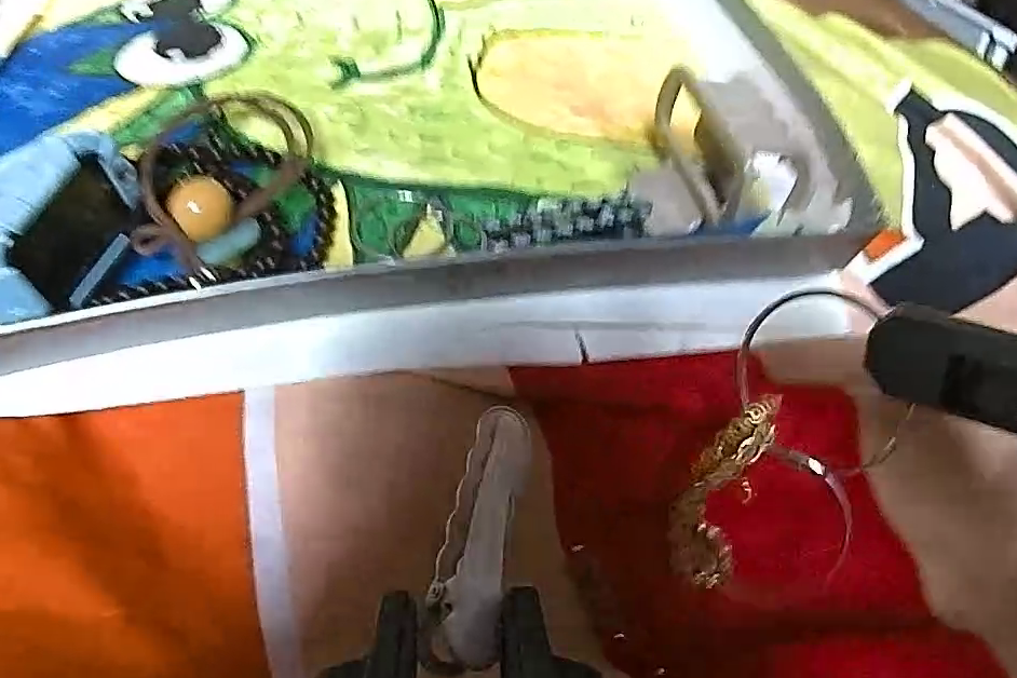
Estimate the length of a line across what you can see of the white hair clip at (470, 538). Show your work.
Real span ~ 1.3 cm
Edges: (445, 534), (509, 546)
Apparent span = sqrt((509 - 445)**2 + (546 - 534)**2) = 65 px
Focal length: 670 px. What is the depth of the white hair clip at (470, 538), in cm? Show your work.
Depth = focal length * real span / apparent span = 670 * 1.3 / 65 = 13.4 cm
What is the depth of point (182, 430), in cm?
16.8
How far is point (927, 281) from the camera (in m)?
0.260
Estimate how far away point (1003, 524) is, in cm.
17.4
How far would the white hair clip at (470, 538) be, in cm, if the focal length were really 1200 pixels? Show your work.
Depth = focal length * real span / apparent span = 1200 * 1.3 / 65 = 24.0 cm
